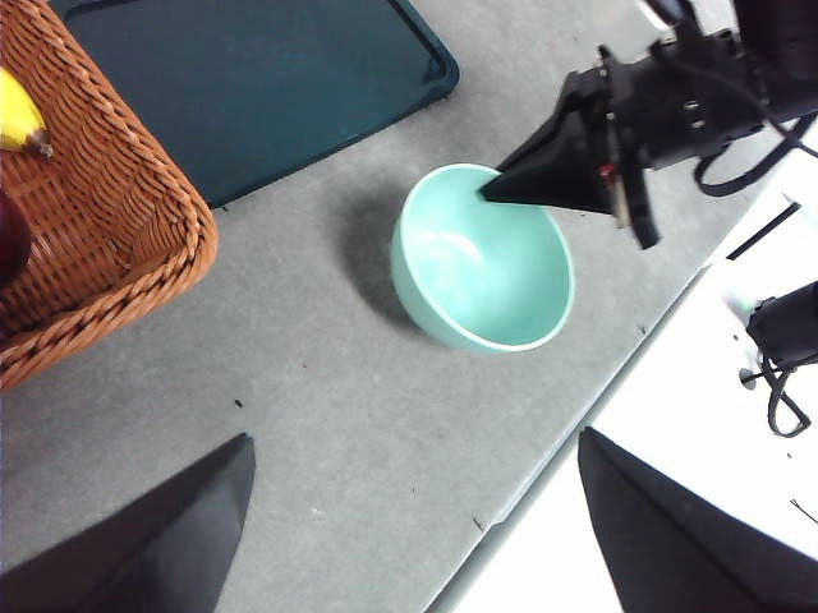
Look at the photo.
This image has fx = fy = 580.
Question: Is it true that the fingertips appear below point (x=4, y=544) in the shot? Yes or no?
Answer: No.

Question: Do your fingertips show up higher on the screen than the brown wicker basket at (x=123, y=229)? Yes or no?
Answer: No.

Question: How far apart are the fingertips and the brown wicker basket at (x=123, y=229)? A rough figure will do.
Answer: Approx. 25 cm.

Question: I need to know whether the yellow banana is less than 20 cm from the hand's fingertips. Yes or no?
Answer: No.

